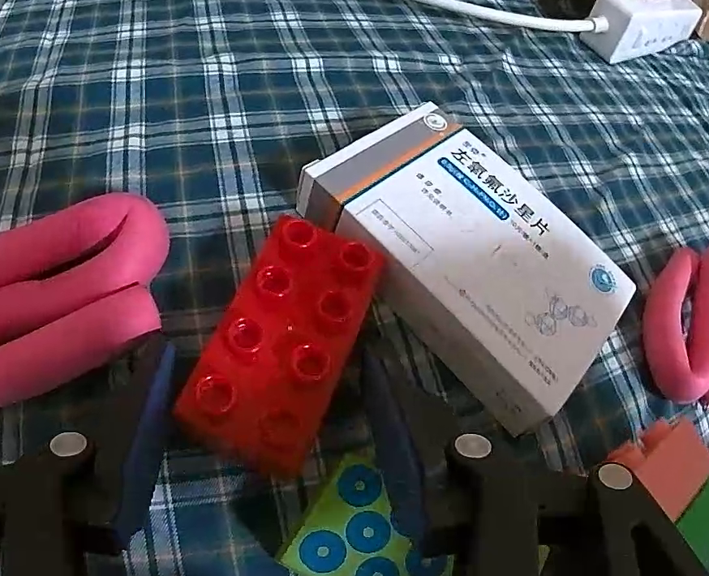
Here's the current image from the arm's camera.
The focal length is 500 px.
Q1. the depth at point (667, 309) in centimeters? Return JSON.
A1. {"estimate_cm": 15.8}

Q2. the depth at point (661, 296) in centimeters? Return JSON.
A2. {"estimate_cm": 16.3}

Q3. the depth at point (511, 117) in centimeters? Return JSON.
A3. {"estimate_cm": 21.5}

